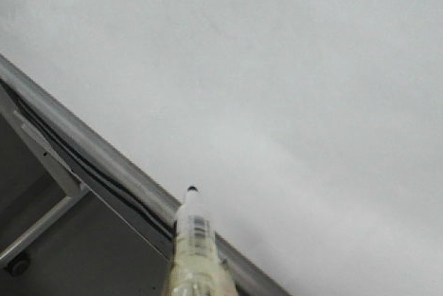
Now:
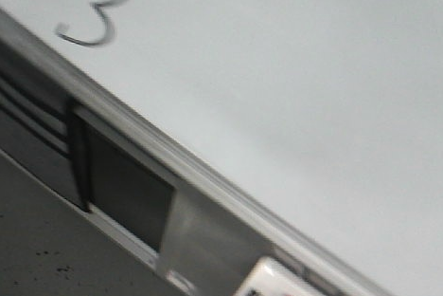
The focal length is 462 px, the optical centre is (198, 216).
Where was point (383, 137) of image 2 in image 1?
out of view
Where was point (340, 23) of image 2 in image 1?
out of view
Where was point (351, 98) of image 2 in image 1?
out of view
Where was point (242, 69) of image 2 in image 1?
[439, 274]
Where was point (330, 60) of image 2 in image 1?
out of view
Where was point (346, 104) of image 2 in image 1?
out of view
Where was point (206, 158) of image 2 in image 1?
out of view
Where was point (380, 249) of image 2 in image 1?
out of view
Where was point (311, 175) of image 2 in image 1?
out of view
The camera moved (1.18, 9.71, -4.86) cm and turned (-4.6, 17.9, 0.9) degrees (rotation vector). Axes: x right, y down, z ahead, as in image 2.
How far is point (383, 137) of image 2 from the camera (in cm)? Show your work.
Same point in image 1: out of view, so can't triangulate
Depth by eye ≈ 26.6 cm
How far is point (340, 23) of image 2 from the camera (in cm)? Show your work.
Same point in image 1: out of view, so can't triangulate
Depth by eye ≈ 25.4 cm
